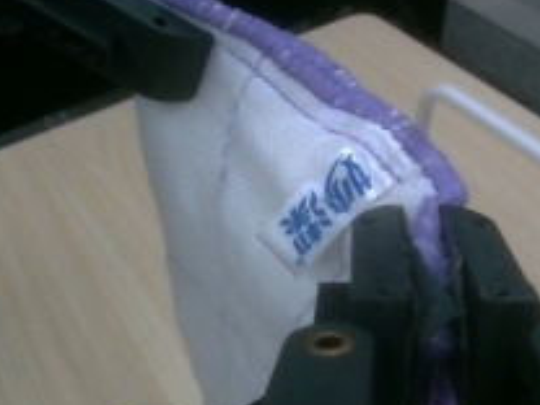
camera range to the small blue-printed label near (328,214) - 3.9in.
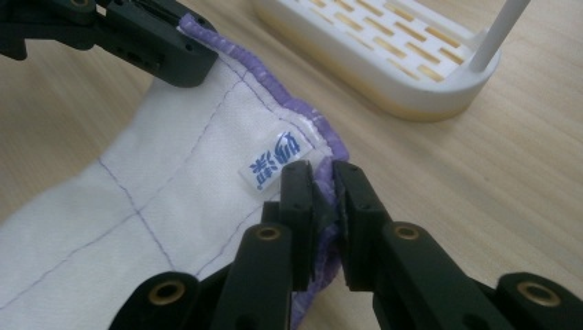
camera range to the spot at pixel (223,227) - 4.5in.
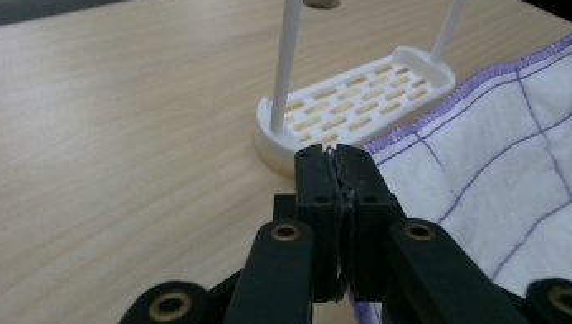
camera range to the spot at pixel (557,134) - 8.0in.
